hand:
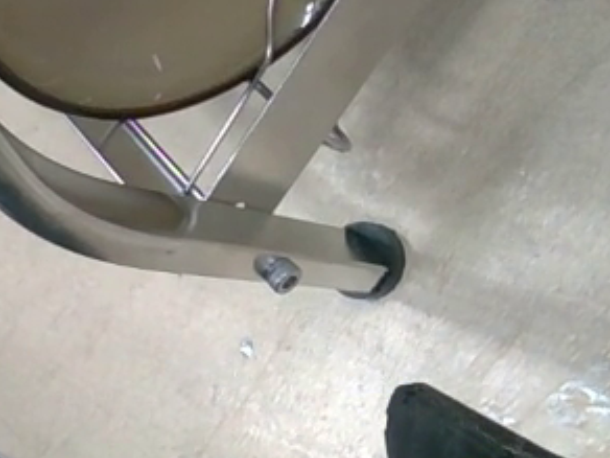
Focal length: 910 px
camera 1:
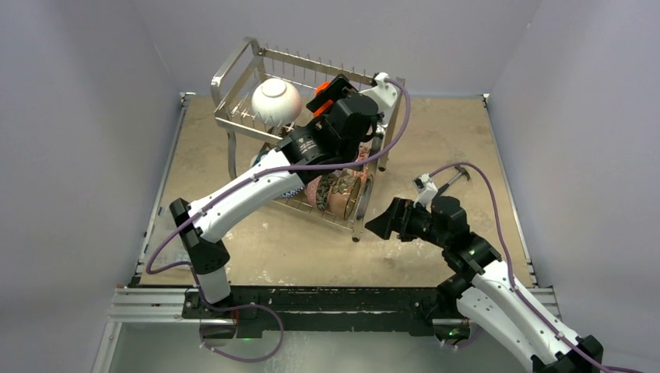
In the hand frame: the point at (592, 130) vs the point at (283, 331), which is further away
The point at (283, 331)
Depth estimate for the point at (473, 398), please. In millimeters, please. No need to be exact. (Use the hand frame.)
266 millimeters
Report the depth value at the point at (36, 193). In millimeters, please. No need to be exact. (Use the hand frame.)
153 millimeters
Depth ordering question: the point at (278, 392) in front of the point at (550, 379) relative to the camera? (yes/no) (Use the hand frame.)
No
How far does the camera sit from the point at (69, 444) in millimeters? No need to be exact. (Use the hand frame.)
350 millimeters
